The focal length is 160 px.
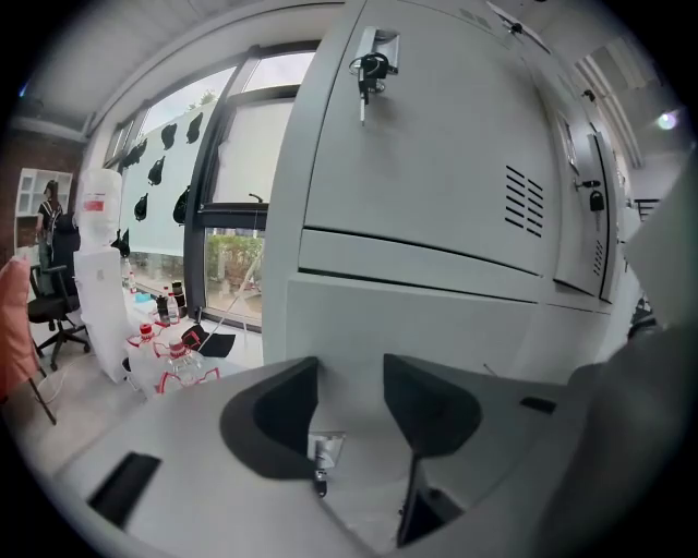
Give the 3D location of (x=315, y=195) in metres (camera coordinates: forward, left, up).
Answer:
(0.110, 0.025, 0.060)

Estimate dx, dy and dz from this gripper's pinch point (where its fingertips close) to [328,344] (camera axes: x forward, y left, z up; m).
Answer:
(-0.003, 0.022, 0.008)

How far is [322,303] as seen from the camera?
0.104 meters

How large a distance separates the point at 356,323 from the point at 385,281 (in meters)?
0.036

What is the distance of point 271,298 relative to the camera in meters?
0.128

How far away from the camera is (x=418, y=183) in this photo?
107 millimetres

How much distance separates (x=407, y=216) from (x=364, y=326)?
0.084 metres

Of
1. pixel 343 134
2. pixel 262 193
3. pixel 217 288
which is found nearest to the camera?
pixel 343 134

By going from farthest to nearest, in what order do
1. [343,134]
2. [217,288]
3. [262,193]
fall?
1. [217,288]
2. [262,193]
3. [343,134]

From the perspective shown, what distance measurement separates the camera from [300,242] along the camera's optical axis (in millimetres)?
115

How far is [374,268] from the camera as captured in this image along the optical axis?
0.120m

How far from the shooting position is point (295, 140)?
0.102 meters

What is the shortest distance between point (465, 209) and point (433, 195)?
0.030 m

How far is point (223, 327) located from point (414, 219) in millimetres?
1134

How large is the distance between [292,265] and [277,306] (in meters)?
0.039

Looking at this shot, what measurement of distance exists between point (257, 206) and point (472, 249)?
0.921m

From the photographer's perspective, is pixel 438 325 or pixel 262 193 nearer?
pixel 438 325

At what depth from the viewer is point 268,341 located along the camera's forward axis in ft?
0.443

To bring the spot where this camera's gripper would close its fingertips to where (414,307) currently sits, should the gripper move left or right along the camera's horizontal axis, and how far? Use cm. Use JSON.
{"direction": "right", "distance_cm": 3.6}

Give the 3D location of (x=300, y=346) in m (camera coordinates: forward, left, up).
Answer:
(0.105, 0.034, -0.046)

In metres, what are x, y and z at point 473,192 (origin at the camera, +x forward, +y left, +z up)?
(0.119, -0.112, 0.079)

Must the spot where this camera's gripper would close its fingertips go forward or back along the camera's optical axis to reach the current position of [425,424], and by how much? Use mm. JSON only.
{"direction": "back", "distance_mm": 51}

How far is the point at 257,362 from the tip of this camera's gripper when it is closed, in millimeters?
783

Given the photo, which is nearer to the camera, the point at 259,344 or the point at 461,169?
the point at 461,169

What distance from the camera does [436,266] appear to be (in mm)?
113

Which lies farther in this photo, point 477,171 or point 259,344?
point 259,344

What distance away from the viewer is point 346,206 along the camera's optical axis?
112 millimetres
